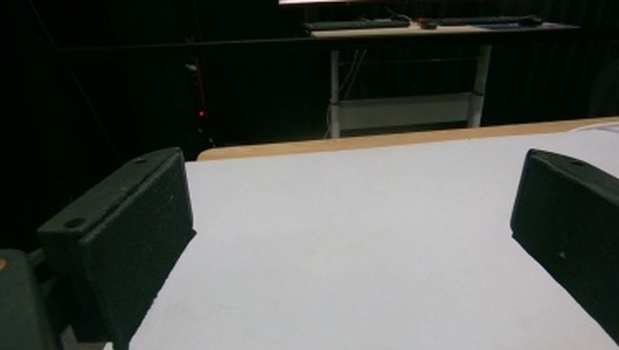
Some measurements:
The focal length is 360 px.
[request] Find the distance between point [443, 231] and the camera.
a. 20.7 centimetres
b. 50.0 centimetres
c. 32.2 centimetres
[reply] c.
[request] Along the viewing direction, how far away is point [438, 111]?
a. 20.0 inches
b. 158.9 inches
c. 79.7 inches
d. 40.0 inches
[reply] c.
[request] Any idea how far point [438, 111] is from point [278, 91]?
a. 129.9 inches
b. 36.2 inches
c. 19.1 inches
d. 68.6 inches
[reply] b.
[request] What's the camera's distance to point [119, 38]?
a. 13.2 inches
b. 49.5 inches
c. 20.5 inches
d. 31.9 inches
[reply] b.
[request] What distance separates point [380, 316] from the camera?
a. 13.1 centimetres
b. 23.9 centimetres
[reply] b.
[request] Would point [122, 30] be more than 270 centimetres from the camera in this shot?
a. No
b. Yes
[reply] a.
